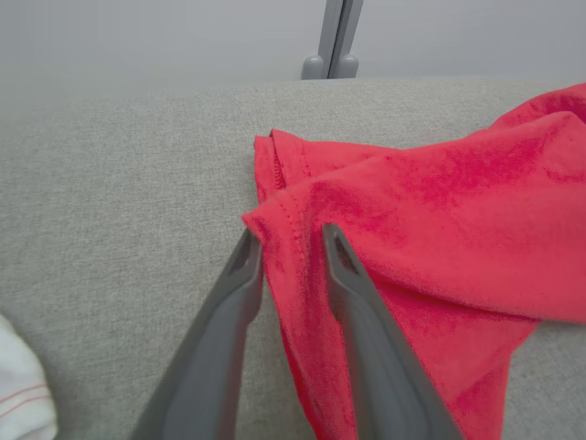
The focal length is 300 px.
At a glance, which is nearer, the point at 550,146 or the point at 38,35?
the point at 550,146

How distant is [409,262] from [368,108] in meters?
0.157

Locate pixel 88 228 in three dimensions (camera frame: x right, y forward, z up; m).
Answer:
(-0.110, 0.164, -0.004)

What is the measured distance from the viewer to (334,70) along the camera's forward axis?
0.560 meters

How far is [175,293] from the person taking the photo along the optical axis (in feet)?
0.477

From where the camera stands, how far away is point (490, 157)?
0.164m

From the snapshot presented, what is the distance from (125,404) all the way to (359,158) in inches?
6.38

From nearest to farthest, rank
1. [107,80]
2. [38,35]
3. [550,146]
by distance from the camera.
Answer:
[550,146], [38,35], [107,80]

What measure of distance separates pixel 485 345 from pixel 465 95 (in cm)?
23.0

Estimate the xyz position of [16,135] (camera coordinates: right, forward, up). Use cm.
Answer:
(-19.5, 21.0, 5.9)

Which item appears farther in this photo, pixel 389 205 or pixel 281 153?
pixel 281 153

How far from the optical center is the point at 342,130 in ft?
0.739

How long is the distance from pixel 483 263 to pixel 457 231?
0.019m

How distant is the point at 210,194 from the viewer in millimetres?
181

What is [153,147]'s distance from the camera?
0.673 ft

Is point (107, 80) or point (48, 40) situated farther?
point (107, 80)

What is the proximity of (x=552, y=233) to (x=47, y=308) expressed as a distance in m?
0.252

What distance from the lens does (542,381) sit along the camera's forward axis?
133 mm

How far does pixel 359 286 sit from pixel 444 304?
0.087 m

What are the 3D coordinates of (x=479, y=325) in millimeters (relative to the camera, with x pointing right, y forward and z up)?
(88, 140, -50)

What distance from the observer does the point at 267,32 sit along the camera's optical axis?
0.484 m

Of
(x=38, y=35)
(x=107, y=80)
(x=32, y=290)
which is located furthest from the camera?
(x=107, y=80)

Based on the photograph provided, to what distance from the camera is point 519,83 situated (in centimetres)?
29.4
